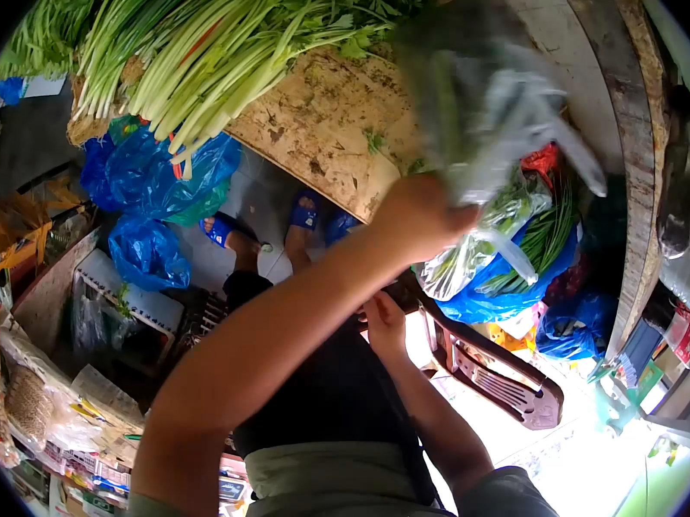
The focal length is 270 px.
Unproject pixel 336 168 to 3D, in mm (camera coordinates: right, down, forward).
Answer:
(-18, -179, 504)

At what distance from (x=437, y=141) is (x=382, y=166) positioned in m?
0.27

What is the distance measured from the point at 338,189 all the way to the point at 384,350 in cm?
32.4

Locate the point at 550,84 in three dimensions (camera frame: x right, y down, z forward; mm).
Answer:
(234, -201, 183)

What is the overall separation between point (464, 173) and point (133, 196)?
0.93 m

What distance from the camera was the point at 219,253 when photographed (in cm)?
101.0

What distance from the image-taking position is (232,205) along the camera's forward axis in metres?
0.97

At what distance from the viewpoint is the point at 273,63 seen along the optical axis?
1.068 feet

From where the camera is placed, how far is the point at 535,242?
1.993 ft

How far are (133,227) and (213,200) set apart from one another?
0.32m

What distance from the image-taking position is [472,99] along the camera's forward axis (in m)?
0.21

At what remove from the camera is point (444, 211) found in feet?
0.79

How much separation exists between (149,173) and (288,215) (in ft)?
1.98

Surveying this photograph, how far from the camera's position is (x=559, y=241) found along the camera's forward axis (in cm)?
58.9

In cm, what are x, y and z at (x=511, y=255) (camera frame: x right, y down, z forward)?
(30.9, -0.5, 42.4)

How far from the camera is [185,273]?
921mm

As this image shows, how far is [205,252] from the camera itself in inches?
40.18
